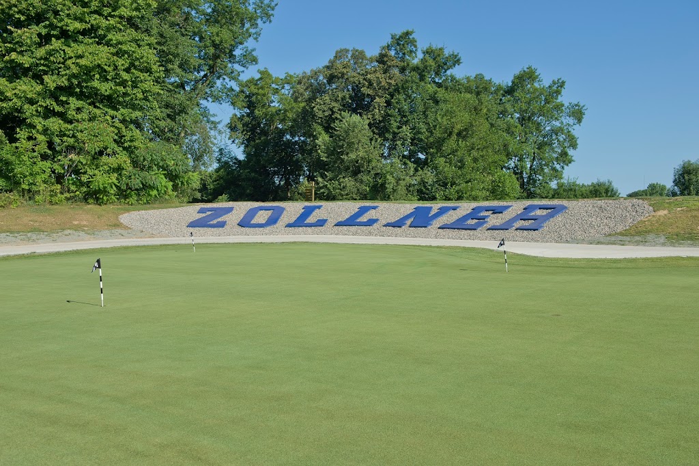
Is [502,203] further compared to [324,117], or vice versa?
[324,117]

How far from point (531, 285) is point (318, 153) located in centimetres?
4876

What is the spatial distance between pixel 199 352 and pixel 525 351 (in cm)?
442

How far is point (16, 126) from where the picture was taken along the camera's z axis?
46.3 meters

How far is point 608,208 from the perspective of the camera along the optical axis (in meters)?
34.0

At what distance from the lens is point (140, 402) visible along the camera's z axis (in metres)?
6.61

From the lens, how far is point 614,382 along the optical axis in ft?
22.9

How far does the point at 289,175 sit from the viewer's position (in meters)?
73.1

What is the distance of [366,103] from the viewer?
65.8m

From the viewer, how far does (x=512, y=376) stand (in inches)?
287

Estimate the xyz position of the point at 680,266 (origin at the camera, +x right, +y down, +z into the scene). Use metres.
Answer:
(9.80, 0.98, 18.70)

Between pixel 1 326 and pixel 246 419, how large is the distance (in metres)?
6.89

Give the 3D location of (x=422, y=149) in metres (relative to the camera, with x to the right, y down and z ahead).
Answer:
(7.57, -8.56, 65.25)

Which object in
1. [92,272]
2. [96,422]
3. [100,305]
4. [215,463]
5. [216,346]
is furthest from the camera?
[92,272]

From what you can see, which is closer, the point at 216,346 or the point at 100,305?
the point at 216,346

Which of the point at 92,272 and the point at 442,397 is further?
the point at 92,272

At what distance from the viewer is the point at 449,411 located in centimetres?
615

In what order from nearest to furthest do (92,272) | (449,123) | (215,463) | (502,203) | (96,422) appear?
(215,463) < (96,422) < (92,272) < (502,203) < (449,123)

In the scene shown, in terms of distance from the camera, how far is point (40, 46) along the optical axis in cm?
4441

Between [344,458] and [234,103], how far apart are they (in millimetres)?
64022

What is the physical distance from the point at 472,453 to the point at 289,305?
7.61 metres

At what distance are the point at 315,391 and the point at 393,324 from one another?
3.84 metres

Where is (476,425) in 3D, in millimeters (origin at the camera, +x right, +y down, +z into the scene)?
(1161, 1762, 5797)
